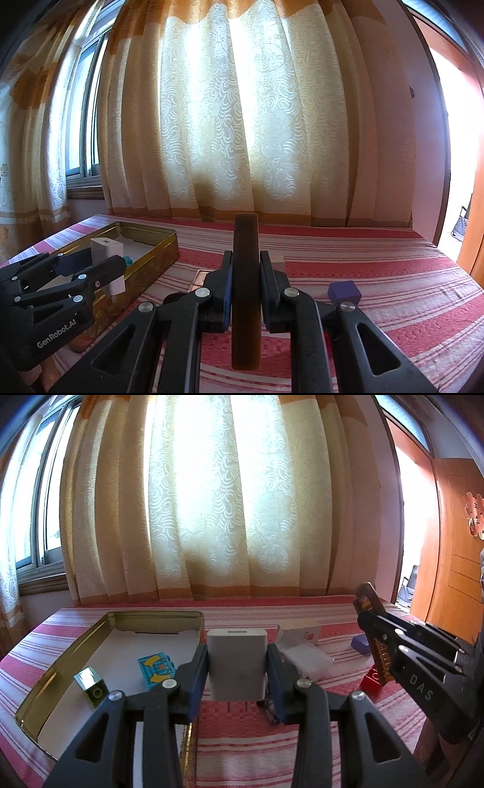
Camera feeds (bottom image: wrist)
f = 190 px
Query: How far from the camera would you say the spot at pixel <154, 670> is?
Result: approx. 19.0 cm
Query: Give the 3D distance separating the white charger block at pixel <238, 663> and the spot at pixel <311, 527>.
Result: approx. 50.3 cm
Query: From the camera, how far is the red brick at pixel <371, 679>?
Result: approx. 18.1 cm
